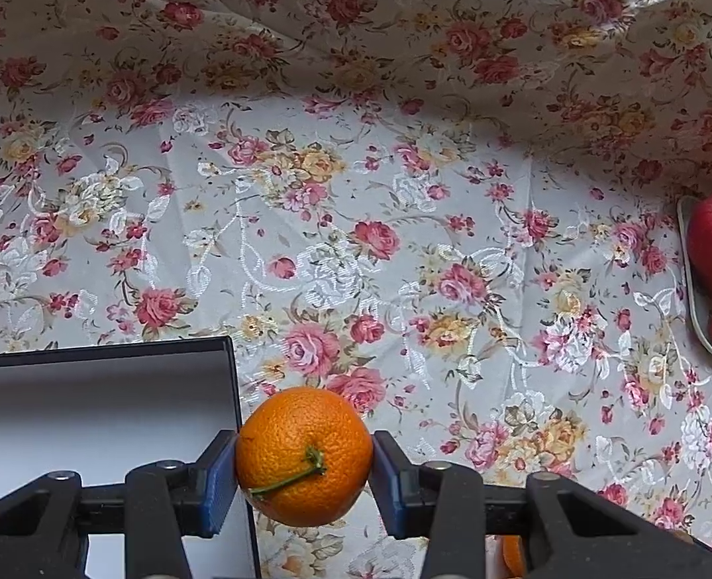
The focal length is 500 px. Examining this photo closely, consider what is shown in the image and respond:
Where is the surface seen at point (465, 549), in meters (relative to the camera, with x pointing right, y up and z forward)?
(0.018, -0.040, 0.068)

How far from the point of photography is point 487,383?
25.5cm

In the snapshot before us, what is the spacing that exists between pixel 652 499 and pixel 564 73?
0.279m

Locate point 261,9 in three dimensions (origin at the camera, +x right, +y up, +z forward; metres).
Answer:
(-0.058, 0.187, 0.286)

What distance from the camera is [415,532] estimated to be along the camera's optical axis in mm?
100

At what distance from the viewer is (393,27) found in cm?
29.8

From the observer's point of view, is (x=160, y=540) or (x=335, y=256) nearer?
(x=160, y=540)

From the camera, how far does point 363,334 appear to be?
25.5cm

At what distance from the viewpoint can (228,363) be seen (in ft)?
0.654

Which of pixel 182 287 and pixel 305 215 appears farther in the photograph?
pixel 305 215

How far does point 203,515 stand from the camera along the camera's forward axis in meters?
0.093

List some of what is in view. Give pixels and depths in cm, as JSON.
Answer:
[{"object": "whole bench", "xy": [370, 240], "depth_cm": 28.1}, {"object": "short green stem", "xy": [314, 468], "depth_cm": 12.2}]

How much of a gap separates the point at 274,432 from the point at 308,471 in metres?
0.014

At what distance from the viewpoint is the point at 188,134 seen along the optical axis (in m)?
0.296

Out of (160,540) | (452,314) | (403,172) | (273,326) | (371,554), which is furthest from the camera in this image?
(403,172)

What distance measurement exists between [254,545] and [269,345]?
3.96 inches

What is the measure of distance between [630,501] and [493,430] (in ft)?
0.338

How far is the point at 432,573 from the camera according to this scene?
62mm
